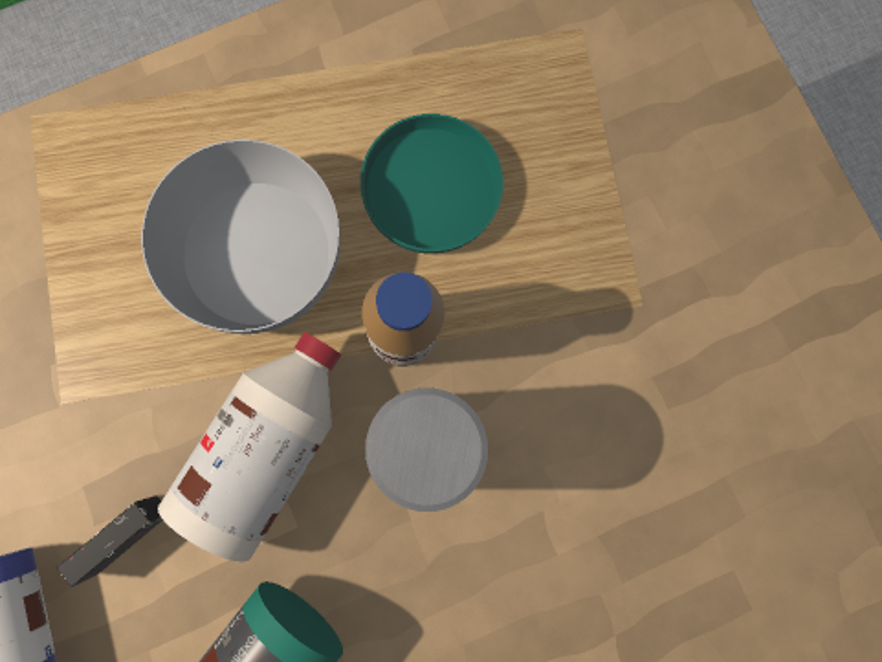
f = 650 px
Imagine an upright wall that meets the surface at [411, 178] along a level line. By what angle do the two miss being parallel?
About 90°
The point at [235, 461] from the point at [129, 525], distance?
About 91 millimetres
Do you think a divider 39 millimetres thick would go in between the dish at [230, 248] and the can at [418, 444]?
Yes
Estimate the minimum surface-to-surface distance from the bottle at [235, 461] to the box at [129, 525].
About 11 millimetres
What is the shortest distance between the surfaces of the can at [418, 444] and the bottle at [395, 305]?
About 22 millimetres
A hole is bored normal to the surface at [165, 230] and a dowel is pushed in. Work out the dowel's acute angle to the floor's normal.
About 76°
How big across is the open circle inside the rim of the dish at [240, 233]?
About 129 millimetres
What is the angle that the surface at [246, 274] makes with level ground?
About 0°
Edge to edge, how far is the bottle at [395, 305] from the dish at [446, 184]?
About 34 millimetres
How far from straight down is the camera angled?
About 9°
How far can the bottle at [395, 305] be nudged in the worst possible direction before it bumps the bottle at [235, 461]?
About 21 millimetres
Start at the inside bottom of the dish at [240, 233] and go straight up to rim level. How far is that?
About 49 millimetres
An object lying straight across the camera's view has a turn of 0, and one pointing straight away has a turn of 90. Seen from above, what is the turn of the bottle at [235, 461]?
About 59°
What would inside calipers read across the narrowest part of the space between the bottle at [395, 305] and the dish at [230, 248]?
About 33 millimetres
